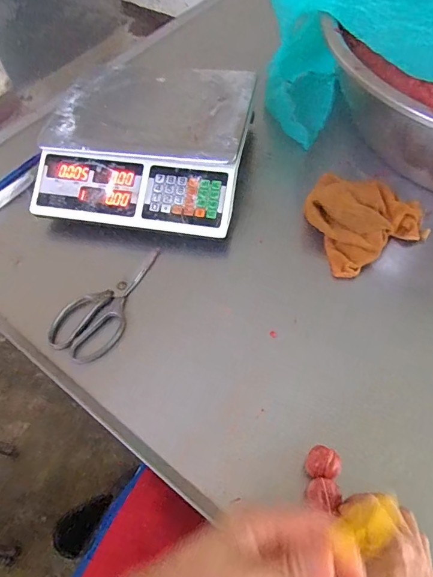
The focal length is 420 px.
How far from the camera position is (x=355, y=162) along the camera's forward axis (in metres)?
0.755

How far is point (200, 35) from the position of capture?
38.66 inches

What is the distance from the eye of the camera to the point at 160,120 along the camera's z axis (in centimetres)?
68.1

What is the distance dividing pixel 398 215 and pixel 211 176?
28.8 cm

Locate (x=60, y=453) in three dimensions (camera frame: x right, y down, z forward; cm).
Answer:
(-46.4, 49.1, 125.0)

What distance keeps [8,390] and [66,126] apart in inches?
38.49

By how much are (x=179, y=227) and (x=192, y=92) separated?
252 millimetres

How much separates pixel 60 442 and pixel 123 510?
83.9cm

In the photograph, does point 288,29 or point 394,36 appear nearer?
point 394,36

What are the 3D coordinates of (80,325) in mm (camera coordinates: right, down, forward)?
(-188, 51, 582)

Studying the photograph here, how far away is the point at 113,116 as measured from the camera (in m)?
0.696

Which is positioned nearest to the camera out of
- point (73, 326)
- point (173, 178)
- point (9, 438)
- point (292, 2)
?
point (73, 326)

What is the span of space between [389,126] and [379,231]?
0.203m

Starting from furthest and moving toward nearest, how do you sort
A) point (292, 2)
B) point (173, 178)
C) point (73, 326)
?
1. point (292, 2)
2. point (173, 178)
3. point (73, 326)

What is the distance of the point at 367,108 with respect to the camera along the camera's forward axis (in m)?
0.714

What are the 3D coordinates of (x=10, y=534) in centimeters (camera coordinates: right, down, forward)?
(-56.1, 67.0, 114.5)

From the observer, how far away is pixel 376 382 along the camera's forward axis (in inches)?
21.19

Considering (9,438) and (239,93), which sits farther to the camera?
(9,438)

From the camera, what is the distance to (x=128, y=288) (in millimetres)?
617

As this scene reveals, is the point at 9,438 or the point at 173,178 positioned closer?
the point at 173,178

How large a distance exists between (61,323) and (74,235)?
0.172m

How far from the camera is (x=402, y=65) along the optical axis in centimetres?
64.7

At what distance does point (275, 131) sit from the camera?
0.800 m
